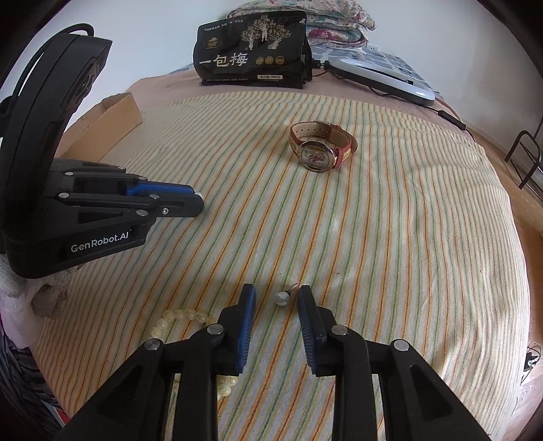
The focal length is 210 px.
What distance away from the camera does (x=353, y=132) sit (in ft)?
0.657

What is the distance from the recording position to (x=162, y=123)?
25.5cm

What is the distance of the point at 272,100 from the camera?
0.832 feet

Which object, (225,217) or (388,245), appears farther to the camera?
(225,217)

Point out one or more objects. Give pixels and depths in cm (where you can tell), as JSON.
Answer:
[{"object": "cream bead bracelet", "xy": [182, 314]}, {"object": "cardboard box", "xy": [112, 115], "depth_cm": 21.2}]

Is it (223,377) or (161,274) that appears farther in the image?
(161,274)

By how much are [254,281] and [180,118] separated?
269 mm

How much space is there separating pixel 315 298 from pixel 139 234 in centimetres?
10.7

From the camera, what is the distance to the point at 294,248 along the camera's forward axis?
0.139 m

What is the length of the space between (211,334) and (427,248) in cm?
15.7

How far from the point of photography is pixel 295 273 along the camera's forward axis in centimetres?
13.0

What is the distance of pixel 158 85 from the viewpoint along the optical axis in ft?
1.368

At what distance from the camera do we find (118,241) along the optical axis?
0.082 meters

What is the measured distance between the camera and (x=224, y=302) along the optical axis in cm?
12.3

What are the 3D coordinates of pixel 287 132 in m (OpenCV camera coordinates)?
(0.016, -0.110, 0.205)

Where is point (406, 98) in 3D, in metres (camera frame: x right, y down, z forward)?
(0.248, -0.254, 0.265)

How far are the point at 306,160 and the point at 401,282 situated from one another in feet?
0.407

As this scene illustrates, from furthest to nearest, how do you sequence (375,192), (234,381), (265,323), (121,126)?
1. (121,126)
2. (375,192)
3. (265,323)
4. (234,381)
